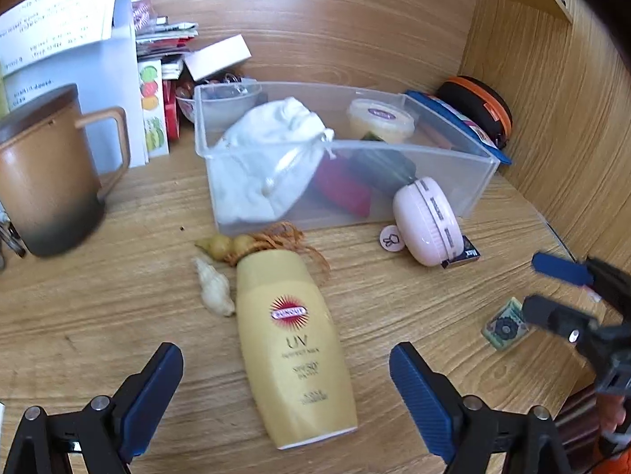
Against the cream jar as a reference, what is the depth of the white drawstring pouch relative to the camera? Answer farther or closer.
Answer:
closer
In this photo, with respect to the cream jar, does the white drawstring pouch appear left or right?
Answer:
left
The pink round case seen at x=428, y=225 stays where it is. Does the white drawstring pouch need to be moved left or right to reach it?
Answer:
right
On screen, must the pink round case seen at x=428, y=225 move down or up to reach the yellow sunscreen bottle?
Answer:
down
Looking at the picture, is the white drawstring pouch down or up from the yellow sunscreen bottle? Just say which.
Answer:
up
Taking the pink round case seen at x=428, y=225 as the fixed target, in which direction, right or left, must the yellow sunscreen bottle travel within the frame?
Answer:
right
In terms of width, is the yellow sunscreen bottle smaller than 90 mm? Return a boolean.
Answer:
True
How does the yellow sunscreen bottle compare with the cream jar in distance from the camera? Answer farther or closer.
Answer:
closer
